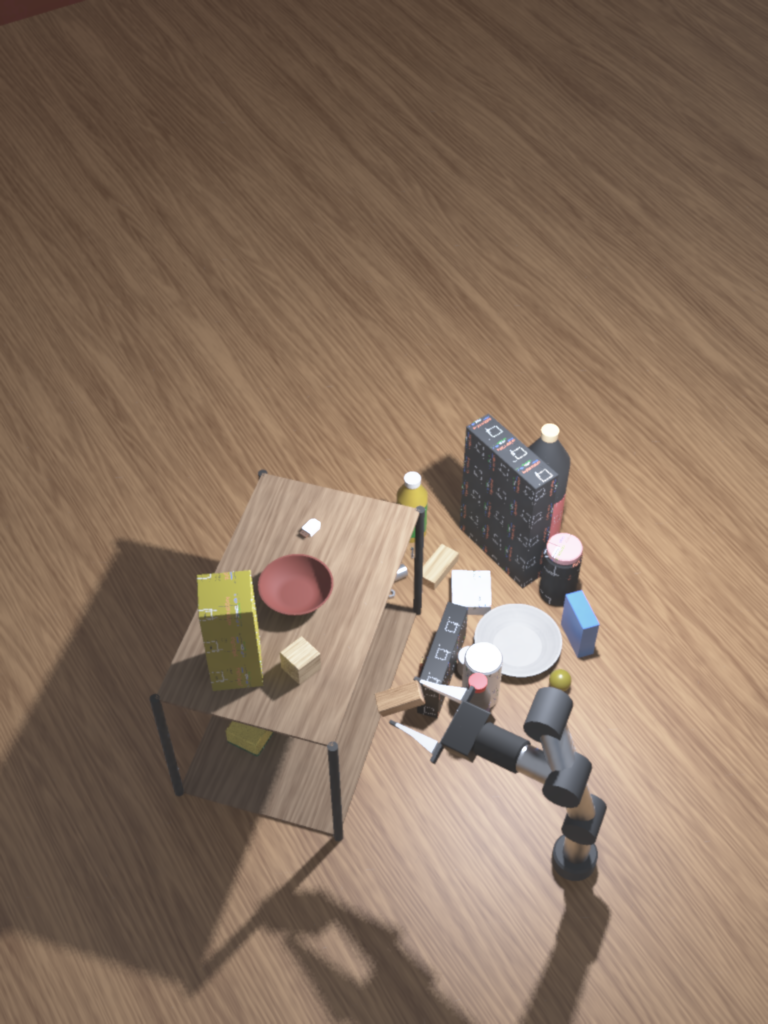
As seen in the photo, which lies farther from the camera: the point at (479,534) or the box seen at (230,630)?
Probably the point at (479,534).
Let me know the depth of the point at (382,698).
Roughly 196 cm from the viewpoint.
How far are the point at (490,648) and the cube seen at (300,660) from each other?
About 41 cm, straight-line.
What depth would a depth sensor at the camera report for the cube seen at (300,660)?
The depth is 196 cm.
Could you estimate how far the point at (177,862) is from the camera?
Depth: 212 cm.
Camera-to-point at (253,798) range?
219 cm or so.
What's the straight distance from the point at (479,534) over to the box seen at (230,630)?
Roughly 76 cm.
